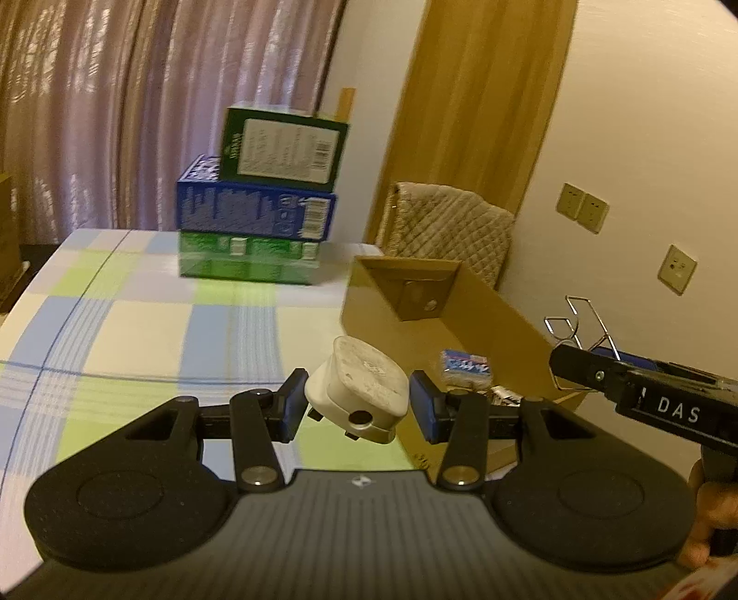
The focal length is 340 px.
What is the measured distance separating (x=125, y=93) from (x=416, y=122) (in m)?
1.233

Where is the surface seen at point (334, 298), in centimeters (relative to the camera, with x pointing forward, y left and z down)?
(64.7, 5.2, 0.9)

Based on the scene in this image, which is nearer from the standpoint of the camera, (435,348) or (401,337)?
(401,337)

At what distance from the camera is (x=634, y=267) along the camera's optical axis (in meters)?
0.646

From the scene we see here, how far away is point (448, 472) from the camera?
61mm

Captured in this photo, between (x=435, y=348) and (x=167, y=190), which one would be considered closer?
(x=435, y=348)

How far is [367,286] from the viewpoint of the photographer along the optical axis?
476 millimetres

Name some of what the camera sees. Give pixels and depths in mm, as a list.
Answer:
- checked bench (139, 323): 452 mm
- white plug adapter (358, 393): 128 mm

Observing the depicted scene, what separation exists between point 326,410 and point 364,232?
31.14 inches

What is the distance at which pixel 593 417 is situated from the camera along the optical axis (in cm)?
72.8

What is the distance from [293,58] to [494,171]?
101.1cm

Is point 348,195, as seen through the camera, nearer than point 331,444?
No

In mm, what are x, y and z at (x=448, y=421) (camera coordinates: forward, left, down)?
(100, -27, 40)

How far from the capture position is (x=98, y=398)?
32.2cm

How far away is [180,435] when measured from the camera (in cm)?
7.1

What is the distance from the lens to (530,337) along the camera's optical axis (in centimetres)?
45.8

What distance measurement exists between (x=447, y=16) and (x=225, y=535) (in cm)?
92.7

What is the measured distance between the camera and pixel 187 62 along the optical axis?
1069mm
